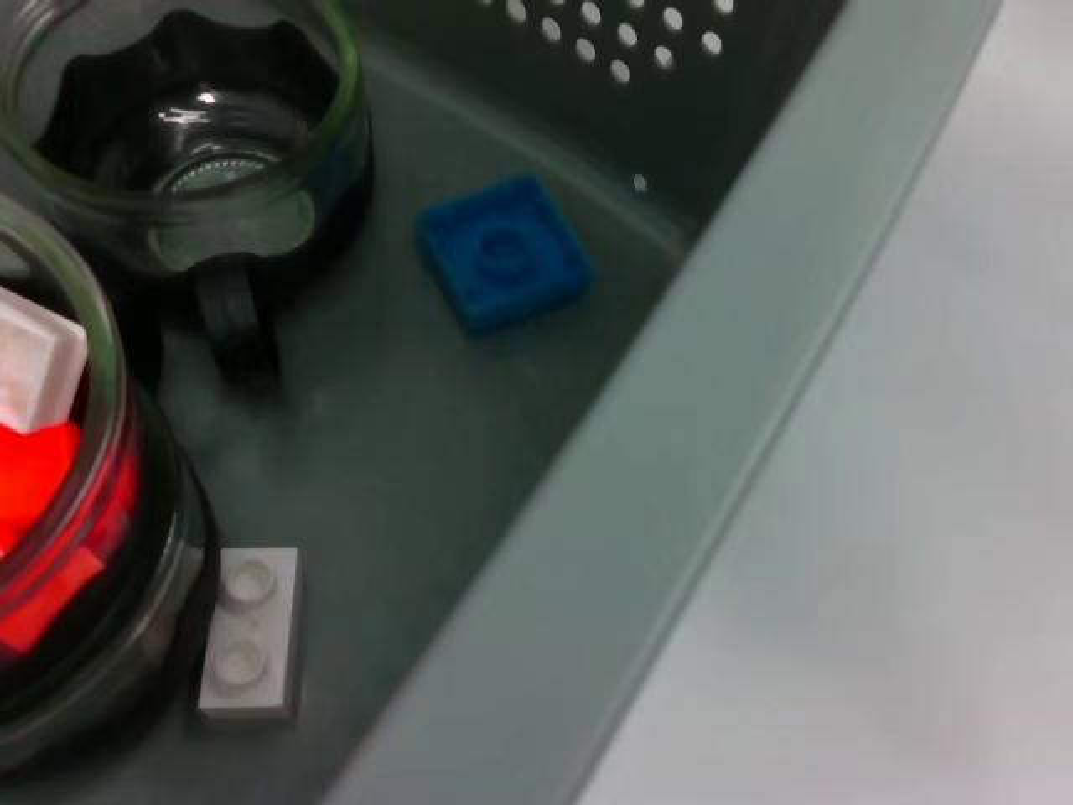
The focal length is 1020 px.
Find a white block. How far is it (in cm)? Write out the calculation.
Pixel: (247, 675)
Edge pixels: (246, 718), (252, 550)
Span in the image = √((252 − 246)² + (718 − 550)²) = 168 px
Real span ≈ 3.2 cm
Distance = focal length × real span ÷ span in the image = 1020 × 3.2 ÷ 168 = 19.4 cm
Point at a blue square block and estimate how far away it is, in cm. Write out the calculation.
Pixel: (508, 259)
Edge pixels: (440, 278), (568, 227)
Span in the image = √((568 − 440)² + (278 − 227)²) = 138 px
Real span ≈ 3.3 cm
Distance = focal length × real span ÷ span in the image = 1020 × 3.3 ÷ 138 = 24.4 cm
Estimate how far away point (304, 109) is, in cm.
24.5
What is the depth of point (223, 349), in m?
0.201
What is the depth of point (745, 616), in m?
0.215
